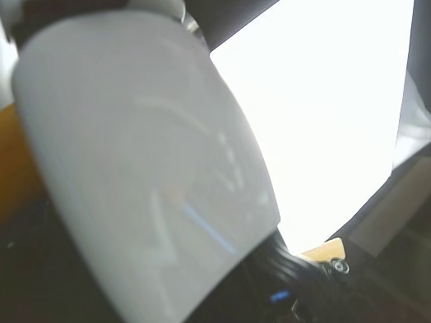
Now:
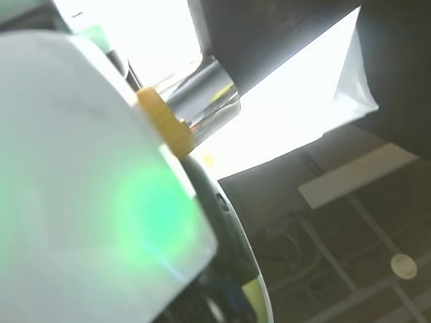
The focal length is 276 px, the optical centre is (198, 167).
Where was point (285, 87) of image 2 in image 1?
[353, 137]
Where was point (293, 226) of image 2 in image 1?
[361, 283]
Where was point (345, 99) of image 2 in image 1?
[409, 130]
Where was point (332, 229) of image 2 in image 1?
[407, 273]
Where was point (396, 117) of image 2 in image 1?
out of view
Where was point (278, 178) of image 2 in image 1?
hidden
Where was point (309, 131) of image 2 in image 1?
[379, 175]
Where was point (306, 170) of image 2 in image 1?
hidden
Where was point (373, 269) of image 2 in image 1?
out of view
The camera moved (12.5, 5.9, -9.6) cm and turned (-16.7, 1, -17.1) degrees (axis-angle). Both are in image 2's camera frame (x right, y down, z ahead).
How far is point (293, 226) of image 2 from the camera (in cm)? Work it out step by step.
Same point in image 1: (361, 283)
Lens distortion: too large to triangulate
Estimated depth ≈ 197.0 cm
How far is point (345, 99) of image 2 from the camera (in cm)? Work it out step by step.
Same point in image 1: (409, 130)
Lens distortion: too large to triangulate
Estimated depth ≈ 67.0 cm
